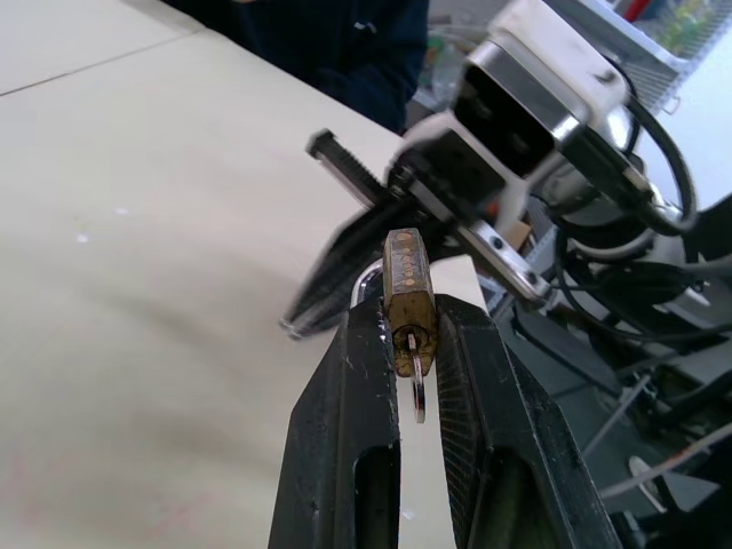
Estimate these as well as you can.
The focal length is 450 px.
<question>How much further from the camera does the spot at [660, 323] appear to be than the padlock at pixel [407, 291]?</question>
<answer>23.6 cm</answer>
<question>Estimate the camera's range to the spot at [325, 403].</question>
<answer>6.6 cm</answer>
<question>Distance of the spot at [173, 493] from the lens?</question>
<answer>16.0 cm</answer>
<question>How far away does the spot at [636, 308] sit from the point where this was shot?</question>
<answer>32.5 cm</answer>
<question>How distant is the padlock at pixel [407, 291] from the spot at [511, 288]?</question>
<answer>7.9 cm</answer>
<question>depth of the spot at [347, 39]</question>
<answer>89.8 cm</answer>
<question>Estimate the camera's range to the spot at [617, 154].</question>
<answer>14.9 cm</answer>
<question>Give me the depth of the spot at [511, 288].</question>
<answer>15.9 cm</answer>
